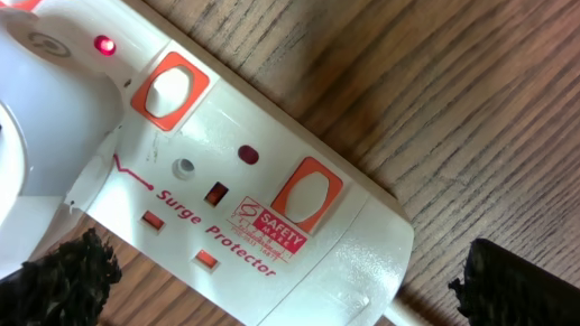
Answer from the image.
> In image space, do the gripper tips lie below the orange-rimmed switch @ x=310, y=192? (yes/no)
yes
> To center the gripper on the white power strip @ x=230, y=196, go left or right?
left
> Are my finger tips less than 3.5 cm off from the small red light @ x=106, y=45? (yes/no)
no
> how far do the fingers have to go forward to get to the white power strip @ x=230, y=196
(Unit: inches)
1
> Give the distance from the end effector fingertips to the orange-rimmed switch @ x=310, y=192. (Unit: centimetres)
3
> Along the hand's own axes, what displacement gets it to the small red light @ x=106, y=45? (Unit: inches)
2 to the left, 2 up, 1 forward
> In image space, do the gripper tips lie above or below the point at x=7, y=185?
below
